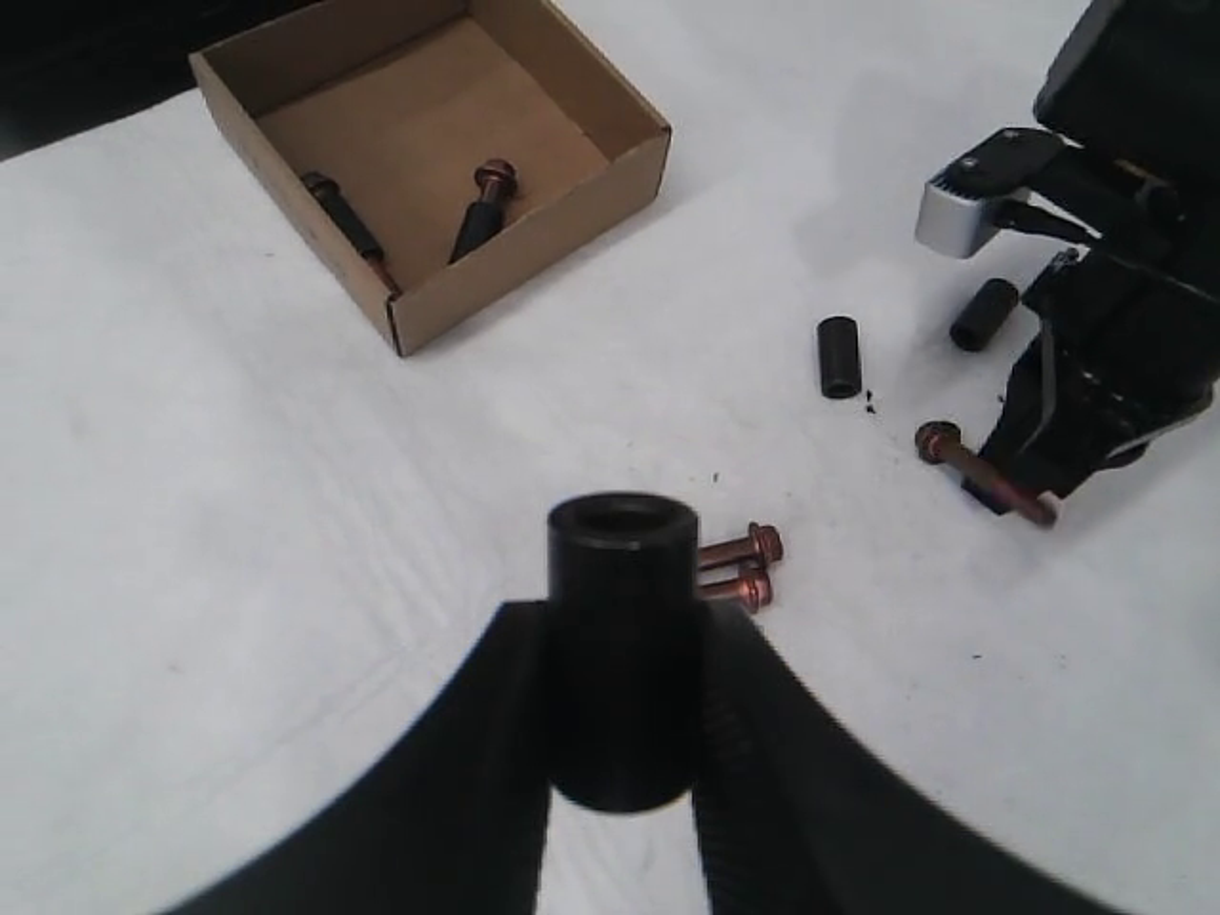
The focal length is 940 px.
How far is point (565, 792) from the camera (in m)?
0.108
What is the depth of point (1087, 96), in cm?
25.8
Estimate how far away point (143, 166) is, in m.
0.421
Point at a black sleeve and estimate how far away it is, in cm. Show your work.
Location: (624, 639)
Edge pixels: (622, 492), (622, 813)
Size in pixels = 813 - 492 = 321 px
Real size ≈ 3.7 cm
Depth = focal length * real size / size in pixels = 940 * 3.7 / 321 = 10.8 cm
